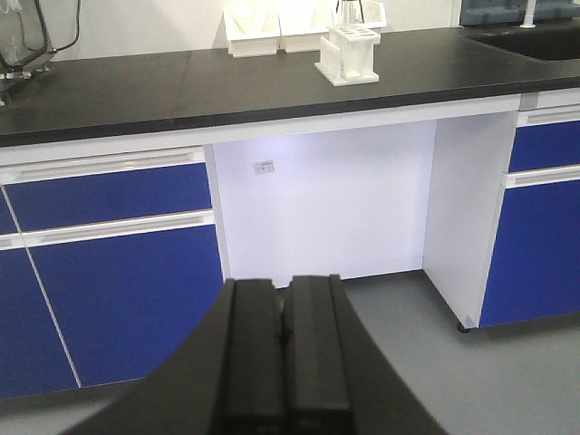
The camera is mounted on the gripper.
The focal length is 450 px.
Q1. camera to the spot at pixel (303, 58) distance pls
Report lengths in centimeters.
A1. roughly 126.8 cm

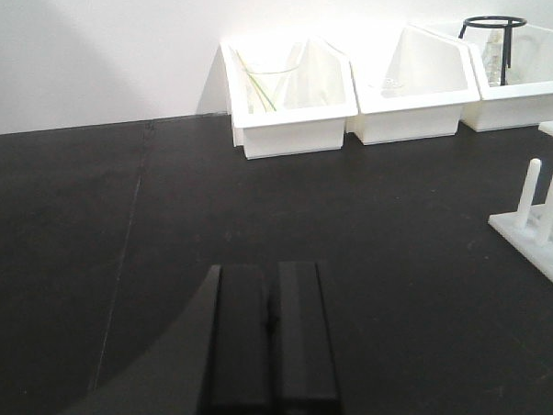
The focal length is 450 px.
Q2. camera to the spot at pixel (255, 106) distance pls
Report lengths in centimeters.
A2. roughly 68.8 cm

